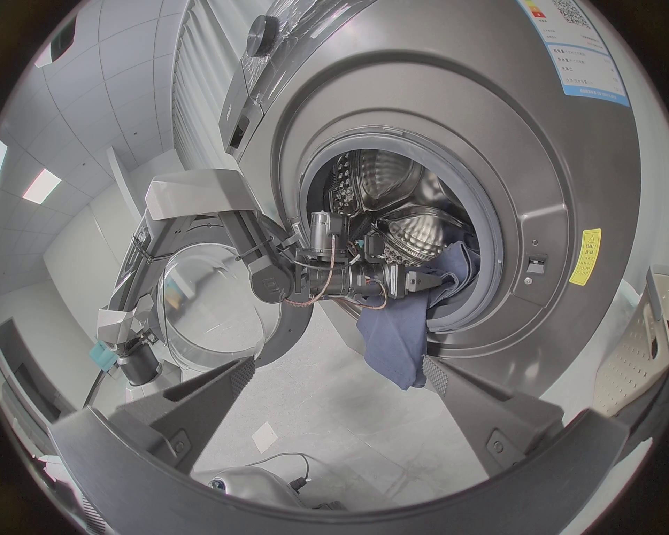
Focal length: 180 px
Which of pixel x=407, y=145 and pixel x=277, y=299 is the camera farther from?
pixel x=277, y=299
What is the true 3D distance from pixel x=277, y=299 to pixel x=404, y=393 in centimeters? A rough figure will do. Just the number.
49
Identify the one closer to the camera: pixel x=404, y=393 or pixel x=281, y=279.
pixel x=281, y=279
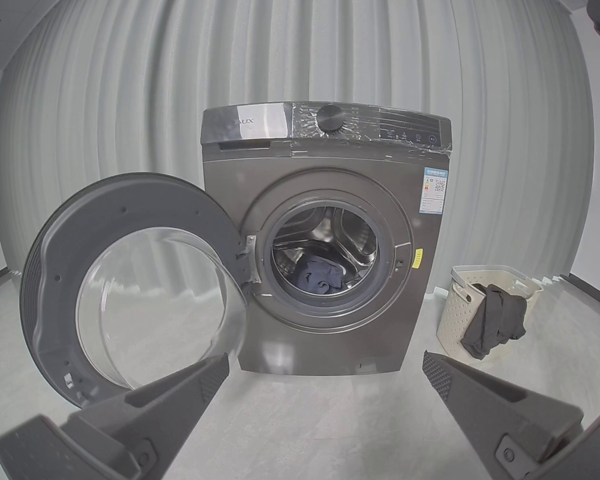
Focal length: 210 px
Which of pixel x=142, y=313 and pixel x=329, y=102 is the camera farther from?
pixel x=142, y=313
What is the true 3D distance from pixel x=393, y=232 to pixel x=223, y=113 in centimeters? A rough figure will do. Just the number.
49
Identify the one closer to the camera: pixel x=178, y=275 or pixel x=410, y=329.
pixel x=410, y=329
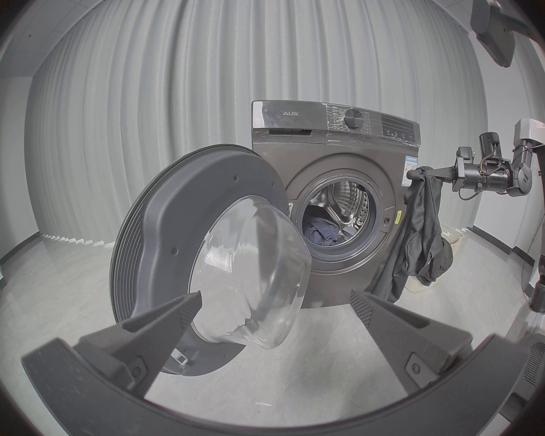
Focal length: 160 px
Which of pixel x=393, y=232 and pixel x=336, y=160 is the camera farther from?
pixel x=393, y=232
What is the true 3D distance from pixel x=351, y=251 to pixel x=364, y=332 in centimeters? A rough figure will do. Just the number.
40
Identify the one closer to the camera: pixel x=364, y=332 or pixel x=267, y=345.
pixel x=267, y=345
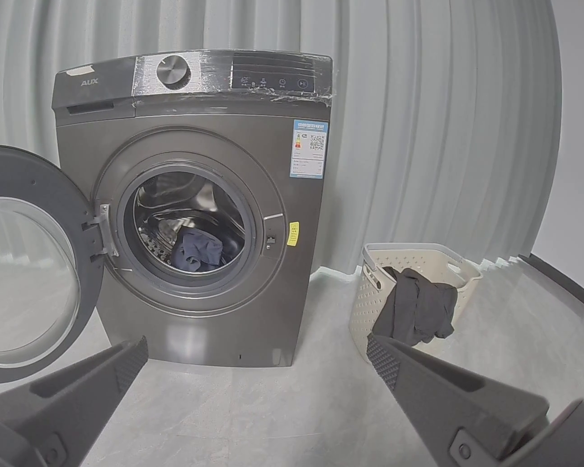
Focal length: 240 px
Which of pixel x=380, y=169 and pixel x=171, y=148 is the camera farther from?
pixel x=380, y=169
What is the true 3D distance from pixel x=124, y=199 to pixel x=380, y=169 in centimeters? A rough figure will do. Just the number.
109
Identify the one closer to the camera: pixel x=174, y=300 or pixel x=124, y=199.
pixel x=124, y=199
